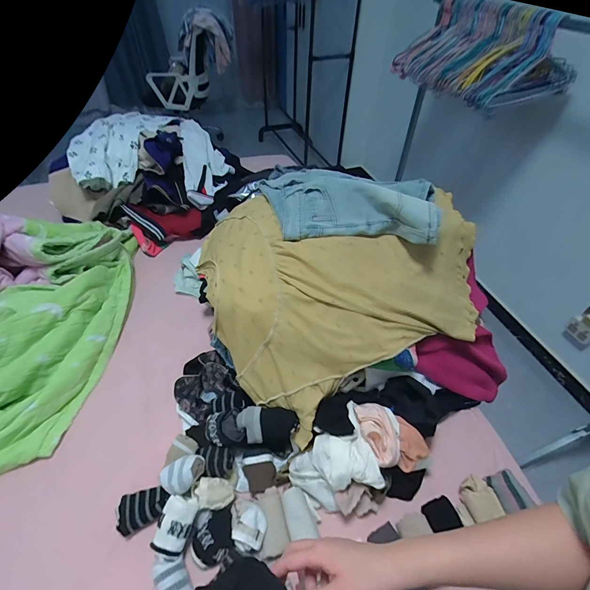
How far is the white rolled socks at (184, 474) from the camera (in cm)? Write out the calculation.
Edge pixels: (159, 473), (202, 473)
Real size ≈ 8.0 cm
Size in the image = 202 - 159 = 43 px
Focal length ≈ 330 px
Distance from the camera = focal length · real size / size in the image = 330 · 8.0 / 43 = 61.4 cm
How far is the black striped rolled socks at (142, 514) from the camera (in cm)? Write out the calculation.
Edge pixels: (116, 526), (169, 495)
Real size ≈ 11.9 cm
Size in the image = √((169 - 116)² + (526 - 495)²) = 61 px
Distance from the camera = focal length · real size / size in the image = 330 · 11.9 / 61 = 64.4 cm
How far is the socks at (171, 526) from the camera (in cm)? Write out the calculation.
Edge pixels: (185, 496), (164, 555)
Real size ≈ 11.2 cm
Size in the image = √((185 - 164)² + (555 - 496)²) = 63 px
Distance from the camera = focal length · real size / size in the image = 330 · 11.2 / 63 = 58.7 cm
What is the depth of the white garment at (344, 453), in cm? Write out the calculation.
Edge pixels: (310, 499), (395, 416)
Real size ≈ 23.6 cm
Size in the image = √((395 - 310)² + (499 - 416)²) = 119 px
Distance from the camera = focal length · real size / size in the image = 330 · 23.6 / 119 = 65.4 cm
